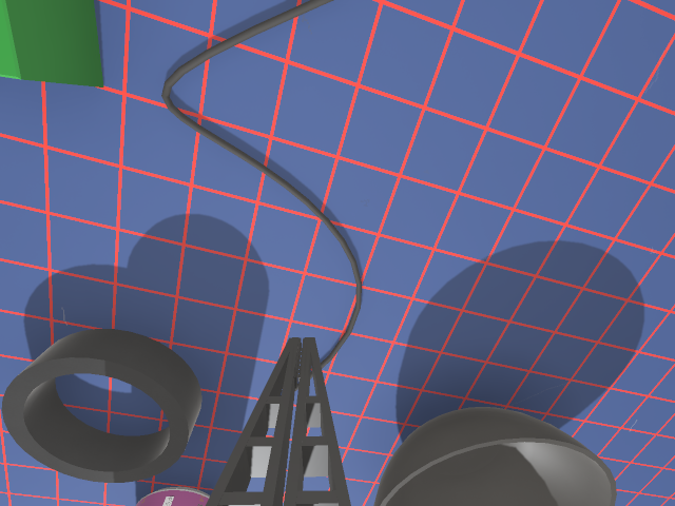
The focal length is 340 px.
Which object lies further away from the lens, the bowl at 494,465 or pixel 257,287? The bowl at 494,465
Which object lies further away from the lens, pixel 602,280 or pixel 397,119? Pixel 602,280
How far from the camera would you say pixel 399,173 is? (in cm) 16.5 cm
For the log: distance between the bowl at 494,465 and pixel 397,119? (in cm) 25.4 cm
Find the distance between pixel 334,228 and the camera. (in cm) 17.1 cm
